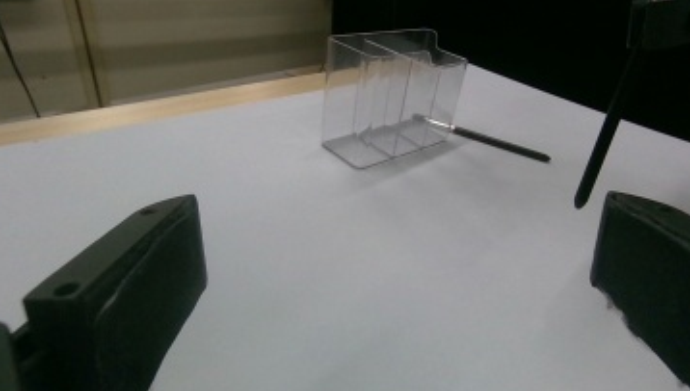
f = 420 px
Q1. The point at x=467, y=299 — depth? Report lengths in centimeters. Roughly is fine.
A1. ~25 cm

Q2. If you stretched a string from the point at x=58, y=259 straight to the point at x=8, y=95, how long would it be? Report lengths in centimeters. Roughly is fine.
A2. ~127 cm

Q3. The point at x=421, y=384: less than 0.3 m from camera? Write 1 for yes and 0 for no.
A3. 1

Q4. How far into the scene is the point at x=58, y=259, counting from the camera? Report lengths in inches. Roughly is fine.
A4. ~10 in

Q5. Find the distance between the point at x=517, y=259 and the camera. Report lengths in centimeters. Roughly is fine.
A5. ~29 cm

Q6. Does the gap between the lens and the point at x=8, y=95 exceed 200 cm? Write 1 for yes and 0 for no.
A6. 0

